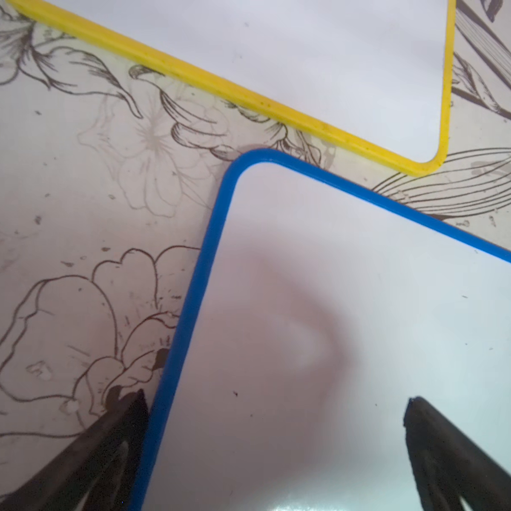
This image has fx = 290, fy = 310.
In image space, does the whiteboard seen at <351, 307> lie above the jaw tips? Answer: Yes.
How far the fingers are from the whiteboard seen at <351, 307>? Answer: 0.049 m.
